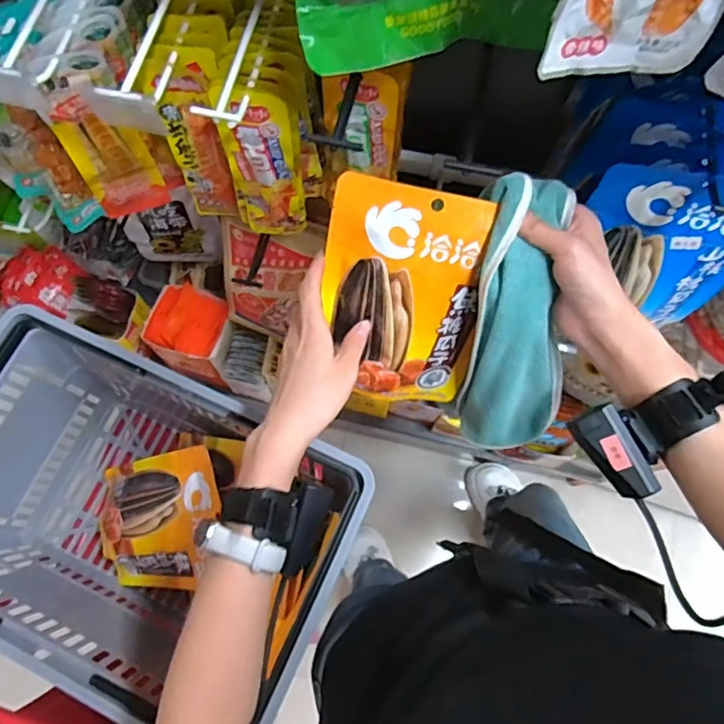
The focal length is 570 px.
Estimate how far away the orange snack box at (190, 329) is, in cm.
103.8
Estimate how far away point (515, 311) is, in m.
0.444
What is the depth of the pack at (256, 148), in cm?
58.5
